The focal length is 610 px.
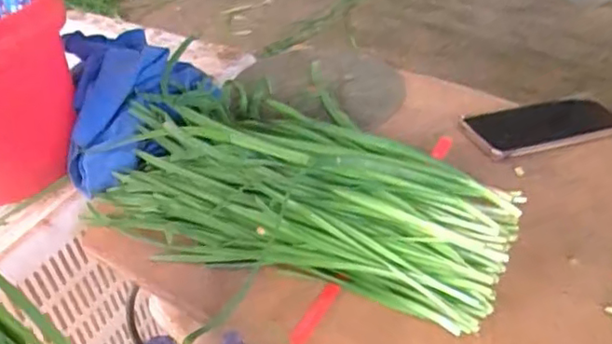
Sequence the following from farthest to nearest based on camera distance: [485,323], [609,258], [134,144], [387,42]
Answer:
[387,42] → [134,144] → [609,258] → [485,323]

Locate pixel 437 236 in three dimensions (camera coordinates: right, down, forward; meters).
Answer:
(0.105, 0.052, 0.495)

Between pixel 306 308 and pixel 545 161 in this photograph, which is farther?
pixel 545 161

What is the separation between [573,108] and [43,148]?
0.567 meters

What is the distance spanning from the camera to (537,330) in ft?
1.549

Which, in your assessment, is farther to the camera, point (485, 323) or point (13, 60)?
point (13, 60)

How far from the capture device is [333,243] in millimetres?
507

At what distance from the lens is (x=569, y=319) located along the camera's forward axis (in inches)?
18.94

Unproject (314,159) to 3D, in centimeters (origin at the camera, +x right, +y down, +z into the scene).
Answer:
(0.7, -1.1, 54.3)

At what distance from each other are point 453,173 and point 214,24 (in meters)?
1.457

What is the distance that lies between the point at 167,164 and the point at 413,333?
0.287m

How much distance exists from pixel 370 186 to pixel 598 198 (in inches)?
9.00

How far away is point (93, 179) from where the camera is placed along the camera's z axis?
2.047 ft

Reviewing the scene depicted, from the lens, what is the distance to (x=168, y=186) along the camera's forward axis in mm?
576

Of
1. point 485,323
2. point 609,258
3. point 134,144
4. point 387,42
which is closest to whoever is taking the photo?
point 485,323

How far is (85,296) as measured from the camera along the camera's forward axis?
0.647 m

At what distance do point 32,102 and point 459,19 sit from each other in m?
1.499

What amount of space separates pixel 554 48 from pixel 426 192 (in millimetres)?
1341

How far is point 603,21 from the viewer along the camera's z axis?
67.48 inches

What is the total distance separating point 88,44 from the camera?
716mm

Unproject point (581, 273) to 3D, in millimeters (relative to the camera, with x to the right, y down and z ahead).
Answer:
(228, 84, 518)

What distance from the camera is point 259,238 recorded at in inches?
20.65

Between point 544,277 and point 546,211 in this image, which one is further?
point 546,211
